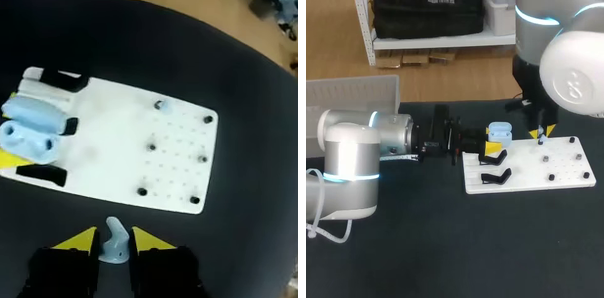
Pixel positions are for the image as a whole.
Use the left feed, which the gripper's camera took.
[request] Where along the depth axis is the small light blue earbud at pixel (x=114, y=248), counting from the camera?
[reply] Roughly 3.7 in.
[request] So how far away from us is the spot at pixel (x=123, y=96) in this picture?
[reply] That's 11.0 in.
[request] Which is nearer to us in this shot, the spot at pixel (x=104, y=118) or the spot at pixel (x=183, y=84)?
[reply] The spot at pixel (x=104, y=118).
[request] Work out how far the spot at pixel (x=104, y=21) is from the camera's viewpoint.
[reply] 11.3 in from the camera.
